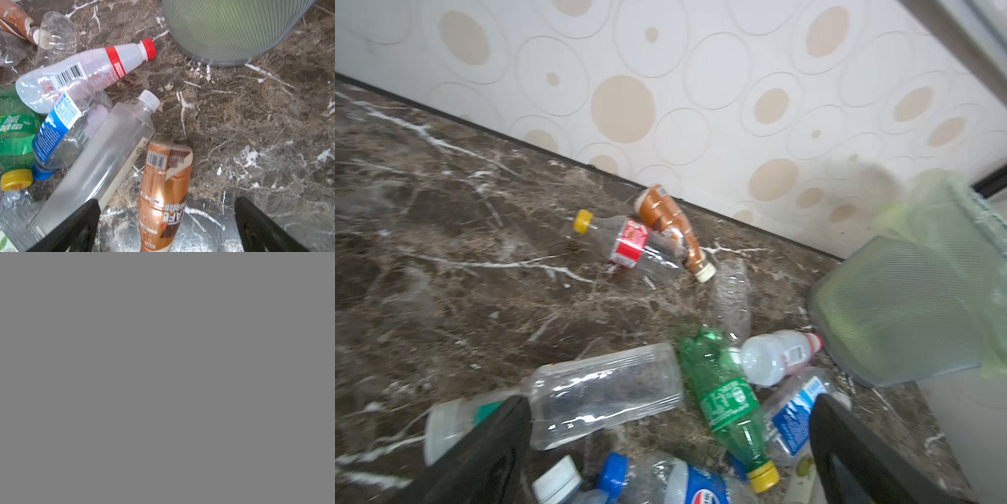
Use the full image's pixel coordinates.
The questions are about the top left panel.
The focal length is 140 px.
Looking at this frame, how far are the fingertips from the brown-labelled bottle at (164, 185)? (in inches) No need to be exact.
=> approx 2 inches
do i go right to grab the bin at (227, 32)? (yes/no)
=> Yes
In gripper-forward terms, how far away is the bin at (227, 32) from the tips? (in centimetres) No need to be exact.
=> Something like 14 centimetres.
